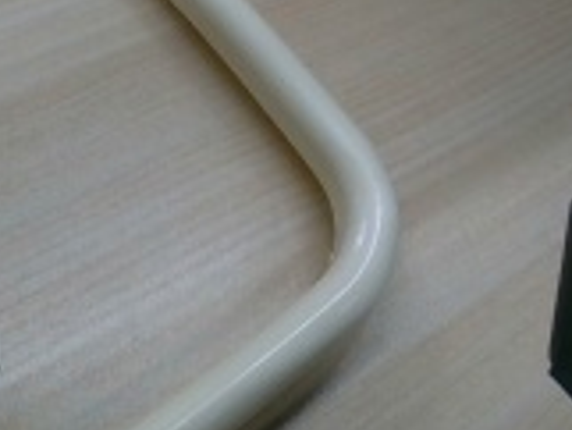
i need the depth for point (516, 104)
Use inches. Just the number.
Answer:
7.0
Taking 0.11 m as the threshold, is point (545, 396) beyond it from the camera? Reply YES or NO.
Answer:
YES
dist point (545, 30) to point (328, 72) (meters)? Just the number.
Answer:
0.060
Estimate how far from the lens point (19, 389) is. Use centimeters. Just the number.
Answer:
11.9
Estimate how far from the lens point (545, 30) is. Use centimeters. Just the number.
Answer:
19.2
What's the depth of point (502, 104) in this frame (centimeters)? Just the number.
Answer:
17.7
